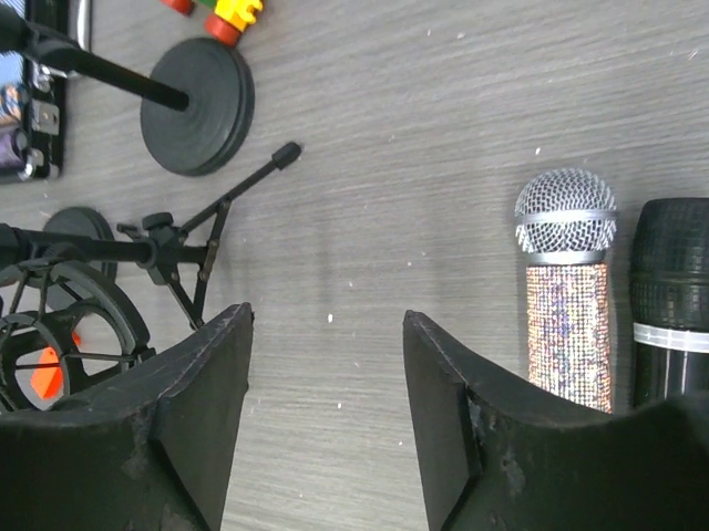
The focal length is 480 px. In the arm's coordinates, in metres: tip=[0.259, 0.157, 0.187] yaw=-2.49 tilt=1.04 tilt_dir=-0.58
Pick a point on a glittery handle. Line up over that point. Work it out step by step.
Glittery handle: at (567, 288)
Going straight down, the gripper lands at: (465, 311)
Offset right in the image ≈ 0.061 m
Offset up in the image ≈ 0.013 m
Image right, in the arm's axes = (cos(yaw), sin(yaw)) = (cos(-2.49), sin(-2.49)) = (-0.795, -0.606)
Image up, in the arm's axes = (-sin(yaw), cos(yaw)) = (0.606, -0.795)
Move = offset right × image right + offset up × image up = 0.061 × (-0.795, -0.606) + 0.013 × (0.606, -0.795) = (-0.041, -0.047) m
Target = tip + move = (0.259, 0.157) + (-0.041, -0.047) = (0.218, 0.110) m
Distance to move = √((-0.041)² + (-0.047)²) = 0.062 m
Lined up already (within 0.02 m)? 0.062 ≥ 0.02, so no
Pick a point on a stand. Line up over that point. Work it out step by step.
Stand: at (198, 113)
Going straight down, the gripper lands at: (465, 311)
Offset right in the image ≈ -0.198 m
Offset up in the image ≈ 0.152 m
Image right, in the arm's axes = (cos(yaw), sin(yaw)) = (cos(-2.49), sin(-2.49)) = (-0.795, -0.606)
Image up, in the arm's axes = (-sin(yaw), cos(yaw)) = (0.606, -0.795)
Move = offset right × image right + offset up × image up = -0.198 × (-0.795, -0.606) + 0.152 × (0.606, -0.795) = (0.250, -0.001) m
Target = tip + move = (0.259, 0.157) + (0.250, -0.001) = (0.509, 0.156) m
Distance to move = √(0.250² + (-0.001)²) = 0.250 m
Lined up already (within 0.02 m)? 0.250 ≥ 0.02, so no
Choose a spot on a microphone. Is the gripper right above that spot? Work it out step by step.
Microphone: at (564, 210)
Going straight down, the gripper lands at: (465, 311)
Offset right in the image ≈ 0.061 m
Offset up in the image ≈ 0.049 m
Image right, in the arm's axes = (cos(yaw), sin(yaw)) = (cos(-2.49), sin(-2.49)) = (-0.795, -0.606)
Image up, in the arm's axes = (-sin(yaw), cos(yaw)) = (0.606, -0.795)
Move = offset right × image right + offset up × image up = 0.061 × (-0.795, -0.606) + 0.049 × (0.606, -0.795) = (-0.019, -0.076) m
Target = tip + move = (0.259, 0.157) + (-0.019, -0.076) = (0.240, 0.081) m
Distance to move = √((-0.019)² + (-0.076)²) = 0.078 m
Lined up (within 0.02 m)? 0.078 ≥ 0.02, so no
